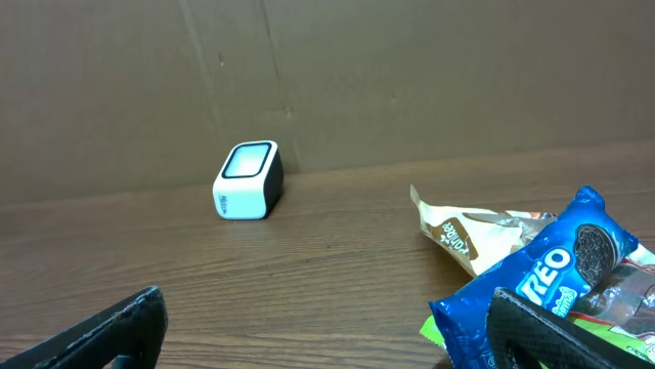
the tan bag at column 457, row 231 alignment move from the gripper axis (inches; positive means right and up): +5.3, -4.4
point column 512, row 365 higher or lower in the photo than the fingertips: lower
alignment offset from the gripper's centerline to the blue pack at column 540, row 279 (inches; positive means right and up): +5.6, -3.0
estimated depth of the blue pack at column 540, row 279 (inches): 8.5
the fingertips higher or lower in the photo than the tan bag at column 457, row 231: lower
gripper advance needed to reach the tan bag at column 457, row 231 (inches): 8.4
